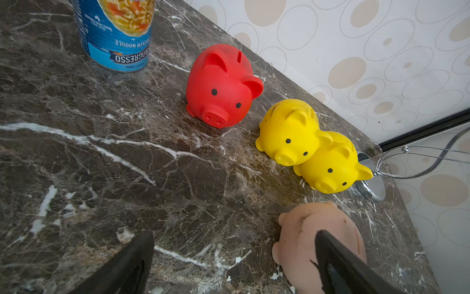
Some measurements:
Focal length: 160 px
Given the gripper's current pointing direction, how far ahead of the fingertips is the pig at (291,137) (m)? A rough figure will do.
0.17m more.
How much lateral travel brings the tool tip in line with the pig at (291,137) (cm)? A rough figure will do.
Around 9cm right.
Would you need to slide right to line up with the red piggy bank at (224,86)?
No
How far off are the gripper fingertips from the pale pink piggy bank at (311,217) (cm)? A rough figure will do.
The gap is 16cm.
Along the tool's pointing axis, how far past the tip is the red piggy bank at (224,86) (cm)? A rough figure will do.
About 15cm along the axis.
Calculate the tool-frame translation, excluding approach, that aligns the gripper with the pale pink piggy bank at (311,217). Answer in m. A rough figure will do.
The gripper should go 0.10m right and 0.09m down.
